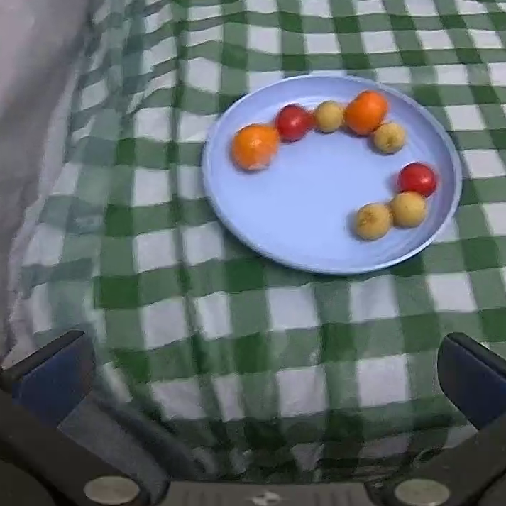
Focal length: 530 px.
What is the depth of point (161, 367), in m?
0.331
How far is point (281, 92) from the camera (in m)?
0.450
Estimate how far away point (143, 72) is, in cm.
47.7
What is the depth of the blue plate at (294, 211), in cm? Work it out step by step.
Real size ≈ 19.8 cm
Edges: (202, 165), (459, 183)
Size in the image = √((459 − 202)² + (183 − 165)²) = 258 px
Distance from the camera = focal length × real size / size in the image = 530 × 19.8 / 258 = 40.7 cm
